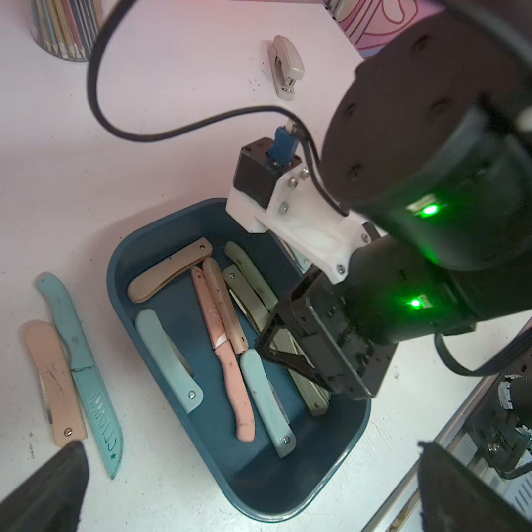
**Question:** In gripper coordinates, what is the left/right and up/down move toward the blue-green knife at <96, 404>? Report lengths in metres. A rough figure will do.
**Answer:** You'd move 0.12 metres left and 0.12 metres down.

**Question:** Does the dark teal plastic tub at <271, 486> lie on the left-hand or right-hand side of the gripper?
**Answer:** Looks like right.

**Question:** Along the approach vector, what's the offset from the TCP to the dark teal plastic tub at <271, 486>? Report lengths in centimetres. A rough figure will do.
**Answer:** 11 centimetres from the fingertips.

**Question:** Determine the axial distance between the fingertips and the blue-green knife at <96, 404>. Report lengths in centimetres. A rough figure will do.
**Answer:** The blue-green knife at <96, 404> is 13 centimetres ahead.

